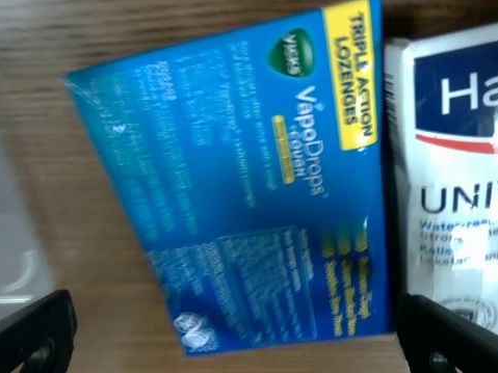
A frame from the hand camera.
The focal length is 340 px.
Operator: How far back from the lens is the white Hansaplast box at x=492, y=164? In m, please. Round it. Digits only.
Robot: 0.08
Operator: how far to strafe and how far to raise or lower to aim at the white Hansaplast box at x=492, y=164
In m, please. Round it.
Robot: right: 0.06 and up: 0.04
